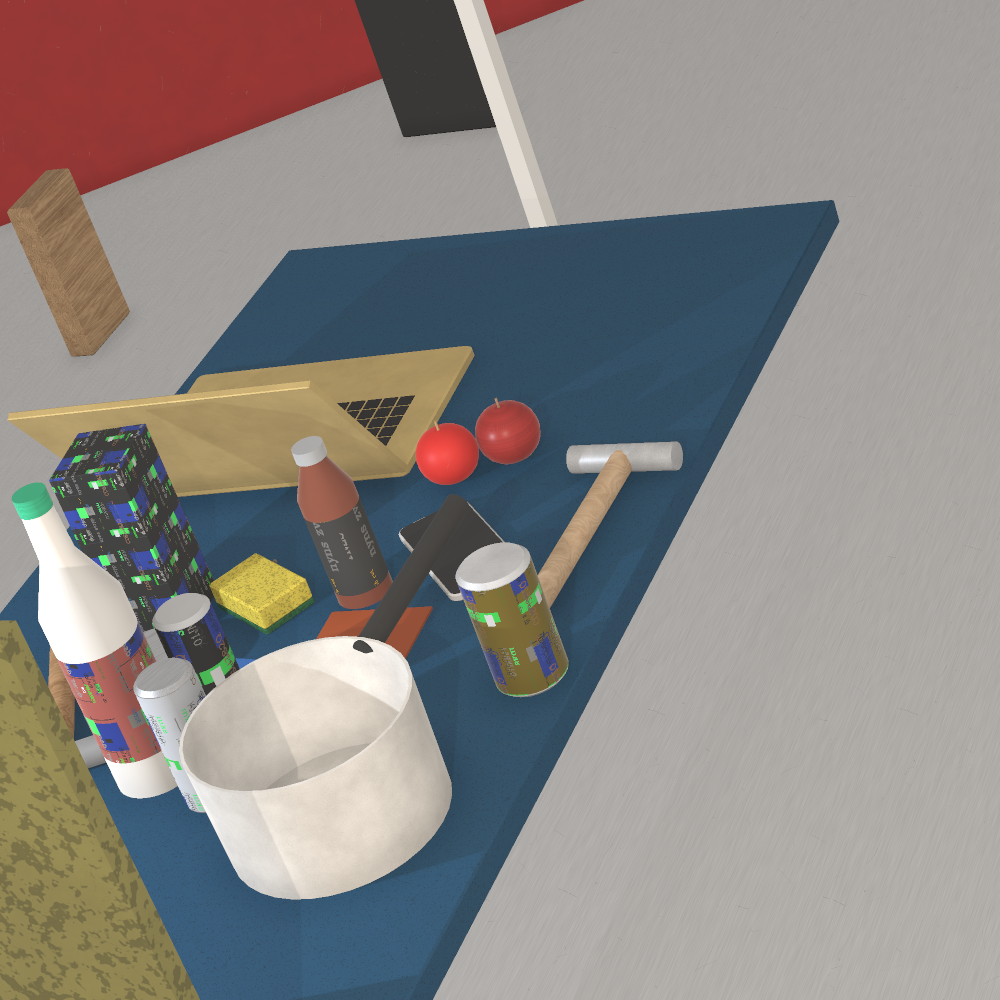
**Work out which of the surface at <91, 807> and the laptop near <275, 418> is closer to the camera.**
The surface at <91, 807>

**Determine whether the can near <512, 619> is positioned at a distance of less than 1 meter from the camera.**
No

**The surface at <472, 995> from the bottle near <339, 527>, distance? Use m.**
1.08 meters

**From the camera, how far is the surface at <260, 562>? Use m.**
2.63 meters

**Please tell me whether the surface at <472, 995> or the surface at <209, 638> is farther from the camera.**
The surface at <472, 995>

